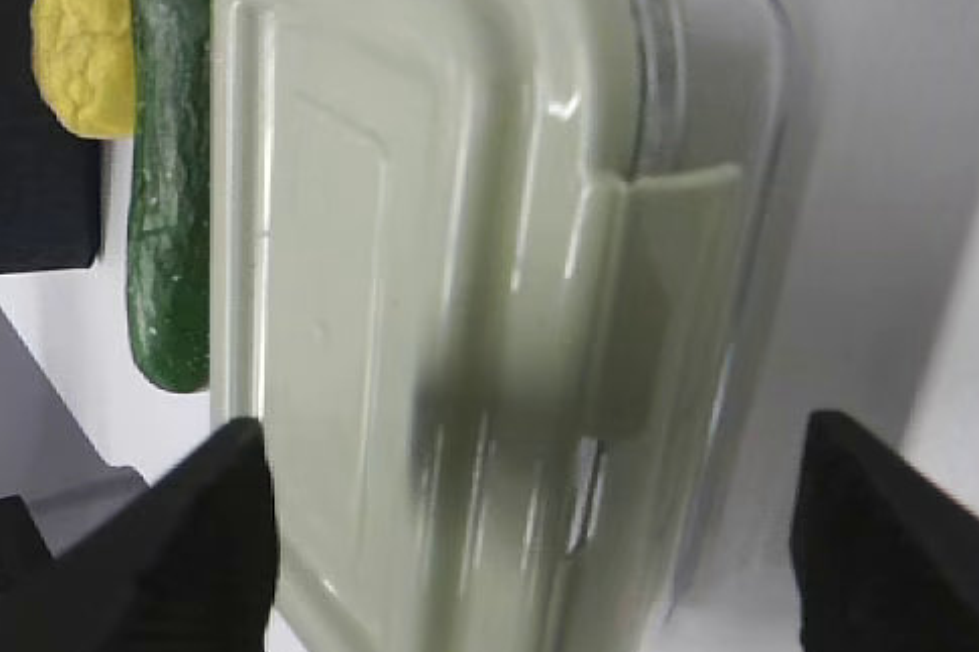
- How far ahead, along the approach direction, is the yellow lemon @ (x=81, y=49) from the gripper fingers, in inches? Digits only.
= 8
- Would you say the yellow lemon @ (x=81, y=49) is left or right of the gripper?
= left
